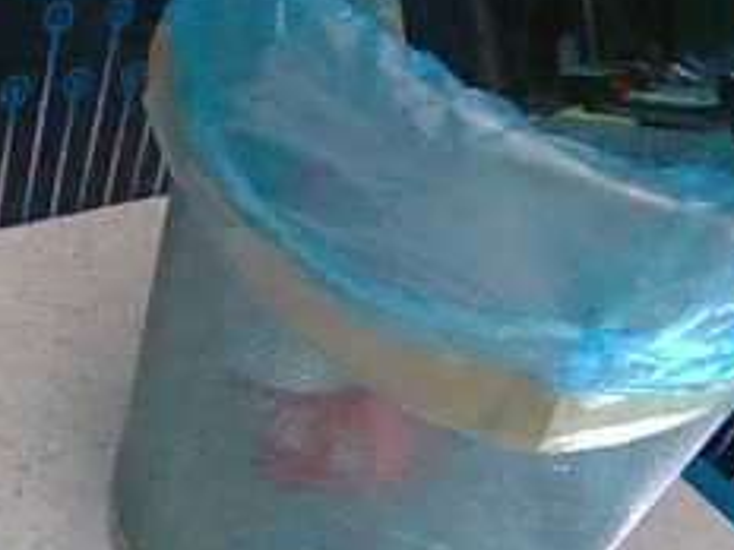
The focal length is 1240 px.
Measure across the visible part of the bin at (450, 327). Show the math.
Physical size ≈ 21.5 cm
Edges: (149, 86), (669, 478)
Size in the image = √((669 − 149)² + (478 − 86)²) = 651 px
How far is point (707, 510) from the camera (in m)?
0.706
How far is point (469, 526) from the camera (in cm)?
41.7
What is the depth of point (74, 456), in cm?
57.2
